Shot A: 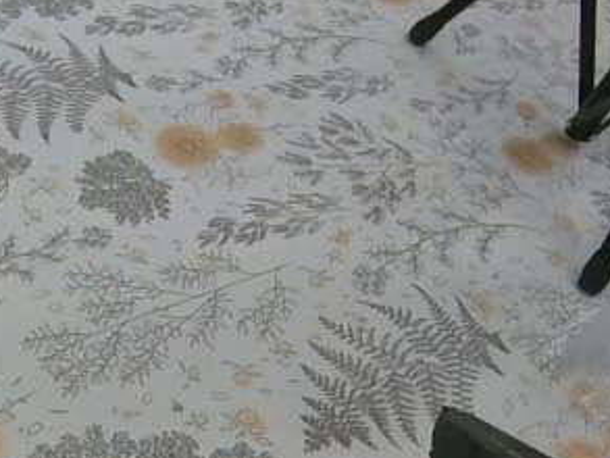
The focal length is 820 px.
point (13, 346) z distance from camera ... 40.3 cm
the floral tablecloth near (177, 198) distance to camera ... 50.7 cm
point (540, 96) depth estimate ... 70.1 cm
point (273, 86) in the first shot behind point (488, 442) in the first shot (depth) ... 48.2 cm
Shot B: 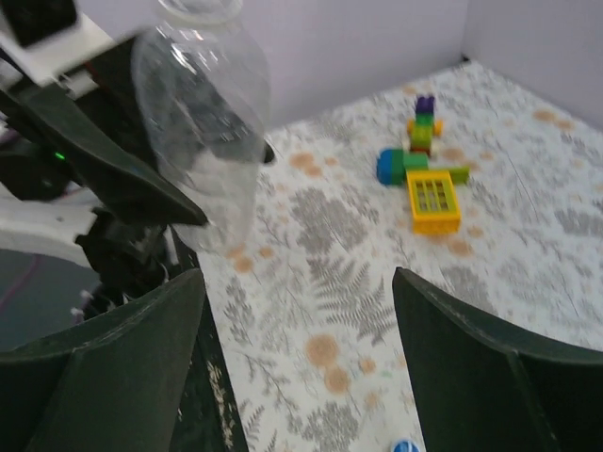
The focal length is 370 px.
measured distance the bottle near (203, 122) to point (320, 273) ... 37.4 cm
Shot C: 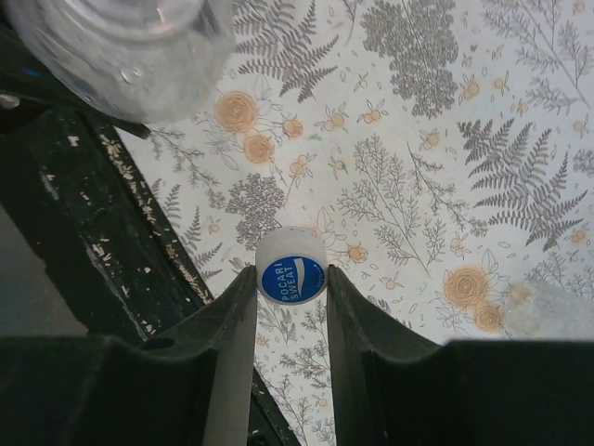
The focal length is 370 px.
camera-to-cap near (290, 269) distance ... 13.7 cm
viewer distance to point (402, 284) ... 37.3 cm
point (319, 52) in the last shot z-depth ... 34.4 cm
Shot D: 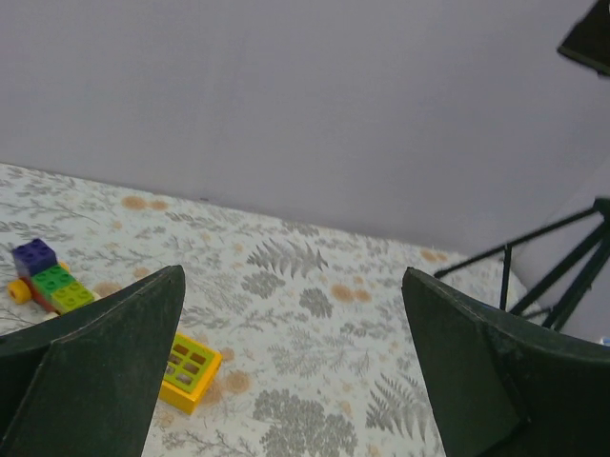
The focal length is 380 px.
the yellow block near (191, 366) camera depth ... 41.4 cm
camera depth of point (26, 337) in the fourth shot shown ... 7.9 cm
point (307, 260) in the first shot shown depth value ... 50.4 cm
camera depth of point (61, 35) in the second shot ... 23.0 cm
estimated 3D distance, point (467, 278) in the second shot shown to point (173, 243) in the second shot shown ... 43.9 cm
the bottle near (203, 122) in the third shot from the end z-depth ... 16.8 cm
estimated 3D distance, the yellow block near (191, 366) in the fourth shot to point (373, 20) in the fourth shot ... 54.4 cm
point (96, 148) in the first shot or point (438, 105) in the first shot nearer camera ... Point (96, 148) in the first shot
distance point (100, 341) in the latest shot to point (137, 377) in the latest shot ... 2.7 cm
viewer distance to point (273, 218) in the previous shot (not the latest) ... 36.7 cm
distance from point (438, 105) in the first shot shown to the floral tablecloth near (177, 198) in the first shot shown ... 24.1 cm
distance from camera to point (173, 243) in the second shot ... 59.4 cm
